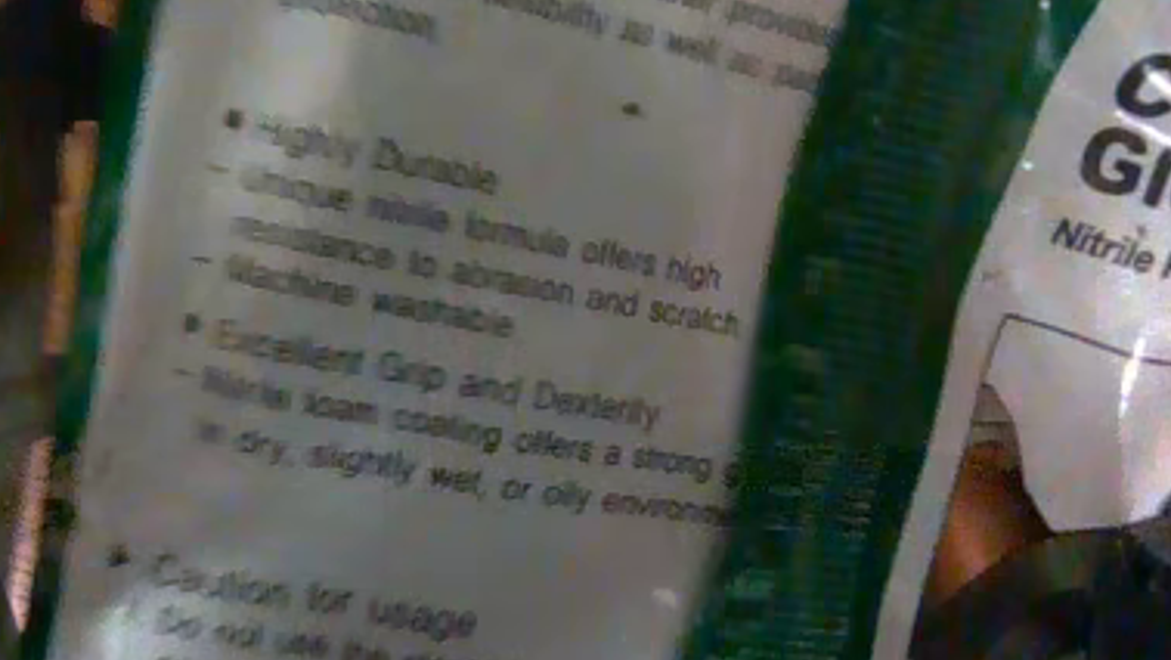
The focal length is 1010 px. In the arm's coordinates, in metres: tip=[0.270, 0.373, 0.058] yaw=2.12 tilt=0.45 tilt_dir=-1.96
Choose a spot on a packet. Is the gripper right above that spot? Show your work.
Packet: at (460, 553)
Going straight down, the gripper lands at: (520, 614)
Gap right in the image ≈ -0.003 m
Gap up in the image ≈ 0.010 m
Image right, in the arm's axes = (cos(yaw), sin(yaw)) = (cos(2.12), sin(2.12)) = (-0.522, 0.853)
Image up, in the arm's axes = (-sin(yaw), cos(yaw)) = (-0.853, -0.522)
Move = gap right × image right + gap up × image up = -0.003 × (-0.522, 0.853) + 0.010 × (-0.853, -0.522) = (-0.007, -0.008) m
Target = tip + move = (0.270, 0.373) + (-0.007, -0.008) = (0.263, 0.365) m
Distance to move = √((-0.007)² + (-0.008)²) = 0.011 m
Lined up (within 0.02 m)? 0.011 < 0.02, so yes
